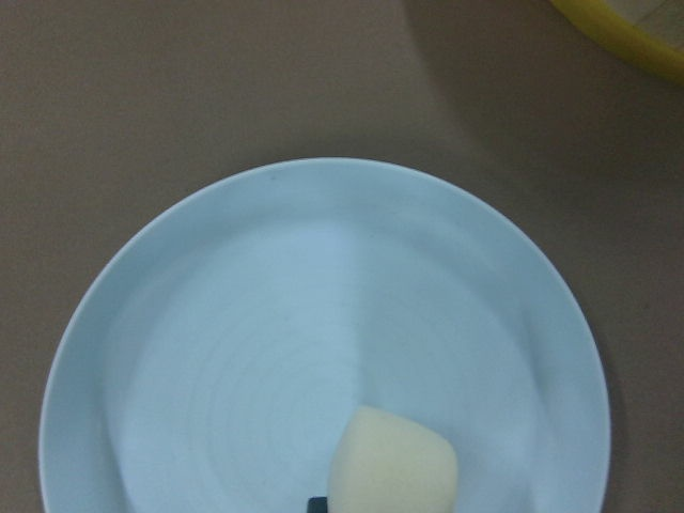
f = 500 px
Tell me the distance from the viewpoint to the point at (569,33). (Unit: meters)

I'd estimate 0.191 meters.

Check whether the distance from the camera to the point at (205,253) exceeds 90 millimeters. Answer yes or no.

yes

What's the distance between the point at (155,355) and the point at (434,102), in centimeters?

Estimated: 13.7 centimeters.

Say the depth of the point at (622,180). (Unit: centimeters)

It's roughly 19.1 centimeters from the lens.

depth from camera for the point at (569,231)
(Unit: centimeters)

It's roughly 18.9 centimeters from the lens.

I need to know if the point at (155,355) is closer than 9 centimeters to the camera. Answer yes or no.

no

